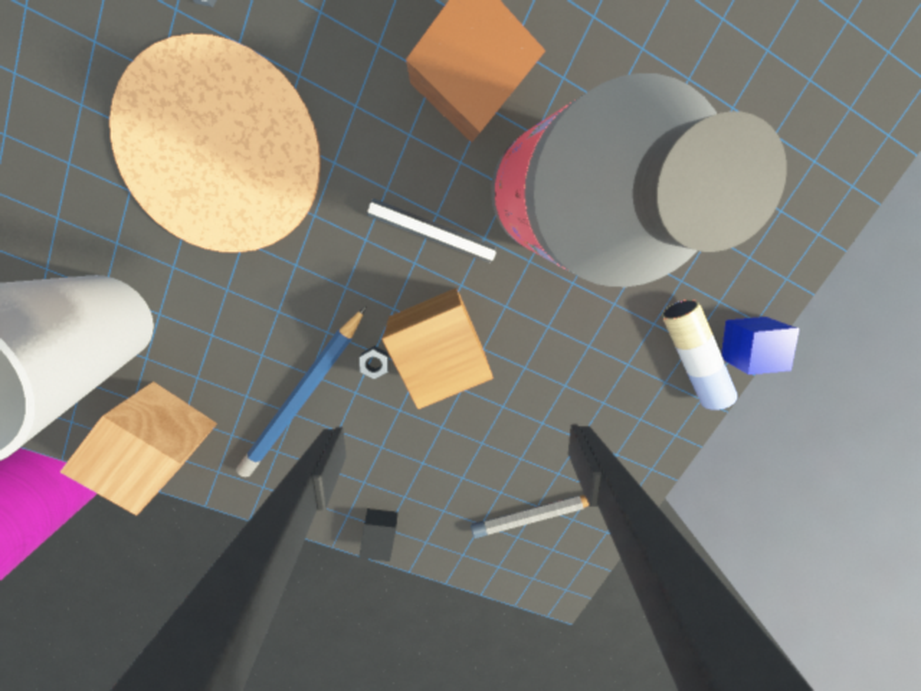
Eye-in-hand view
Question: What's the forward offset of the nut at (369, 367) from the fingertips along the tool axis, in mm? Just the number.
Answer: 131

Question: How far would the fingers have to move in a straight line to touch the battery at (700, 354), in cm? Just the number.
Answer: 19.3

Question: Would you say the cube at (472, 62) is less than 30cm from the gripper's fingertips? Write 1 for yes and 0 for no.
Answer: 1

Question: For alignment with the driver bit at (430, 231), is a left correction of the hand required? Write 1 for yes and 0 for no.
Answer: 1

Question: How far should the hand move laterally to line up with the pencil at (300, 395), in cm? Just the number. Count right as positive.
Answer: -9.4

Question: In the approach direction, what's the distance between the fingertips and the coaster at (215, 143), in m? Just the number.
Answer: 0.132

